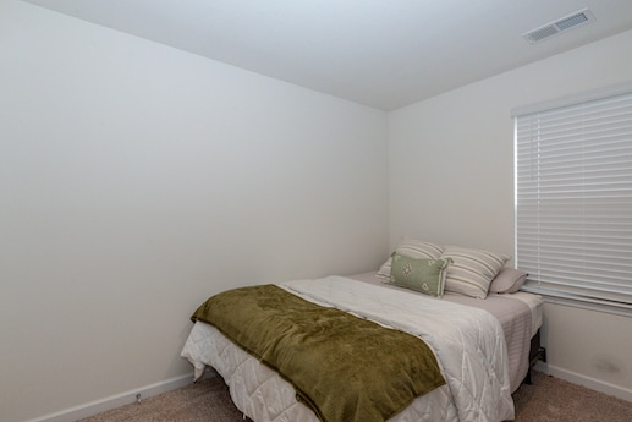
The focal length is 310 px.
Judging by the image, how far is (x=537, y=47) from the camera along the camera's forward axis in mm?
2415

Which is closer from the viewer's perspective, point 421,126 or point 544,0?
point 544,0

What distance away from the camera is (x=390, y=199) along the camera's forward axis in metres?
3.77

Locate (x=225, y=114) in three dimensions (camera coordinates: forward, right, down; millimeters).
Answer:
(2530, -740, -777)

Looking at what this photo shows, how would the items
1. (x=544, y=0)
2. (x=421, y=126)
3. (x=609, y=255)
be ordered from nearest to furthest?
(x=544, y=0)
(x=609, y=255)
(x=421, y=126)

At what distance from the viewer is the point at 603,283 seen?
2.34 metres

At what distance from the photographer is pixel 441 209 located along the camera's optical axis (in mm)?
3257

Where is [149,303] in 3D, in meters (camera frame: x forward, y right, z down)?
(2.13, -1.17, 0.66)

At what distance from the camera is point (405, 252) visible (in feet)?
9.32

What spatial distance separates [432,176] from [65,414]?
3.52m

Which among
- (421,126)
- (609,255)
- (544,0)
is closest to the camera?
(544,0)

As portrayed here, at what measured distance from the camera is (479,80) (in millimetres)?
2971

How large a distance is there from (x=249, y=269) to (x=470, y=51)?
2425 millimetres

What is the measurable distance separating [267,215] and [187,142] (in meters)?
0.88

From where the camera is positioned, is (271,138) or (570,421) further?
(271,138)

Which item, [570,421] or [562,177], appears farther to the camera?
[562,177]

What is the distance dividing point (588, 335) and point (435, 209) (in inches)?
60.2

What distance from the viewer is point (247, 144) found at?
8.68 ft

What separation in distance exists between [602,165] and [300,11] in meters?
2.36

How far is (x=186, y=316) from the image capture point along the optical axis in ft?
7.49

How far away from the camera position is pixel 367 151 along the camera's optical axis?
359 centimetres

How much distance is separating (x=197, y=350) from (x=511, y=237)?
2.69 meters

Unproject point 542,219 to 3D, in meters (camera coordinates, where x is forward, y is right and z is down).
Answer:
(2.62, 1.82, 0.08)
